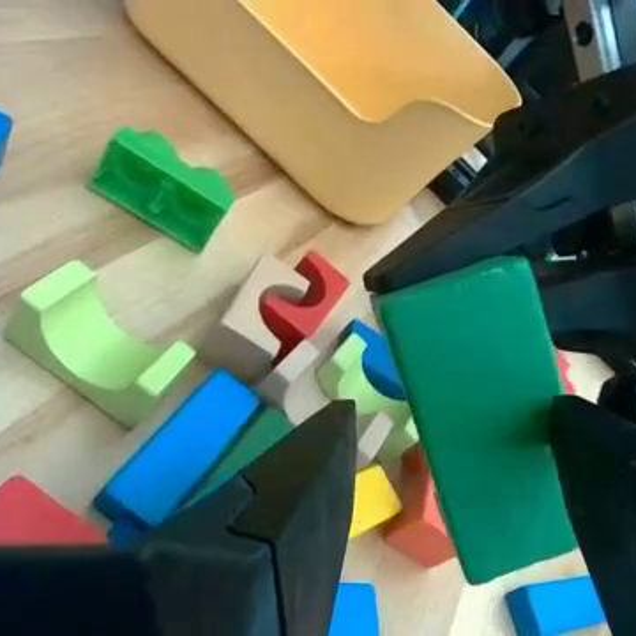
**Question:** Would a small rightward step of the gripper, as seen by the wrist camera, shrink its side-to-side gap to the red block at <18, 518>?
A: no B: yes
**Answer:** A

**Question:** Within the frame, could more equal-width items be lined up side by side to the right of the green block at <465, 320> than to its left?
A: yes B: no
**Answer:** B

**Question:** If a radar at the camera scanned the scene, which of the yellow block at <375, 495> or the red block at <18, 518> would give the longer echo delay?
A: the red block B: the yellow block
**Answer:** B

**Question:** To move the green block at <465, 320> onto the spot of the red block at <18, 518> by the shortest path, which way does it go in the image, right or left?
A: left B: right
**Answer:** A

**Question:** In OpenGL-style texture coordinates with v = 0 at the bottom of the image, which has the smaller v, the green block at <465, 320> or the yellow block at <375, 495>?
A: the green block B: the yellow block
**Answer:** B

